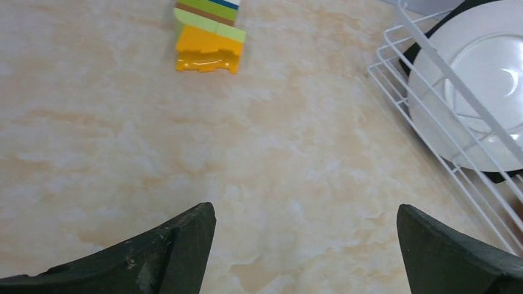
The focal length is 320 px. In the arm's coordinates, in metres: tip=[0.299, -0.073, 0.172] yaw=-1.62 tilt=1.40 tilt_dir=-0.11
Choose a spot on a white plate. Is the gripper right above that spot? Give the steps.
White plate: at (519, 48)
Going straight down, the gripper lands at: (244, 277)
Gap right in the image ≈ 0.254 m
Gap up in the image ≈ 0.232 m
Image right, in the arm's axes = (cos(yaw), sin(yaw)) = (cos(-1.62), sin(-1.62)) = (-0.049, -0.999)
Image up, in the arm's axes = (-sin(yaw), cos(yaw)) = (0.999, -0.049)
Move = gap right * image right + gap up * image up = 0.254 * (-0.049, -0.999) + 0.232 * (0.999, -0.049) = (0.219, -0.265) m
Target = tip + move = (0.299, -0.073) + (0.219, -0.265) = (0.518, -0.338) m
Length of the move = sqrt(0.219^2 + (-0.265)^2) = 0.344 m
Lined up (within 0.02 m)? 0.344 >= 0.02, so no
